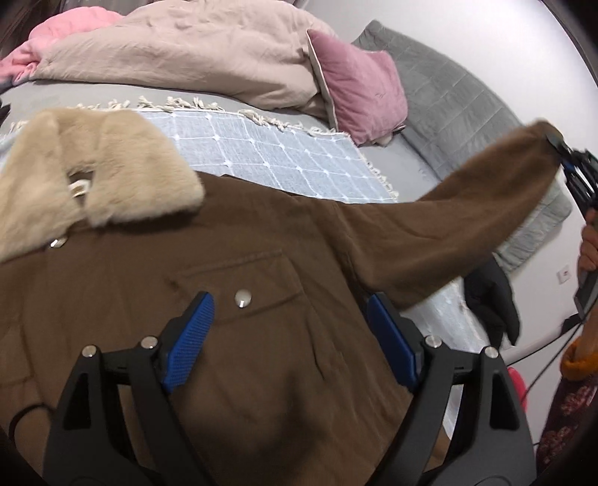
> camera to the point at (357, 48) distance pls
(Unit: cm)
57.0 cm
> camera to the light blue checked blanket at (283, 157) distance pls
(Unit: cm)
39.8 cm
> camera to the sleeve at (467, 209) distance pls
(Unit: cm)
20.4 cm
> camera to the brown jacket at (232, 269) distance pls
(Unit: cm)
20.1 cm
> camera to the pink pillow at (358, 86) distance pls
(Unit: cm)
56.4 cm
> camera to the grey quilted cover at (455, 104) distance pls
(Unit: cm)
83.9 cm
